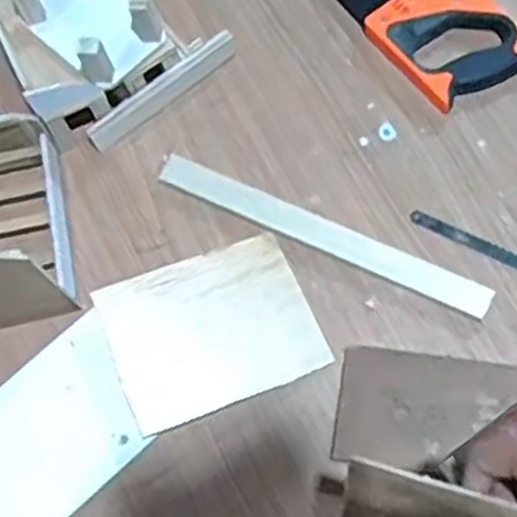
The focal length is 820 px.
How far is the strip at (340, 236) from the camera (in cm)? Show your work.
Opposite edges: (162, 166), (490, 308)
True size ≈ 31.8 cm
Size in the image = √((490 − 162)² + (308 − 166)²) = 357 px
Distance from the camera = focal length × true size ÷ size in the image = 820 × 31.8 ÷ 357 = 73.0 cm
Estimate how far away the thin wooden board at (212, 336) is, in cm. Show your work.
Opposite edges: (115, 367), (303, 294)
True size ≈ 17.0 cm
Size in the image = √((303 − 115)² + (367 − 294)²) = 202 px
Distance from the camera = focal length × true size ÷ size in the image = 820 × 17.0 ÷ 202 = 69.0 cm
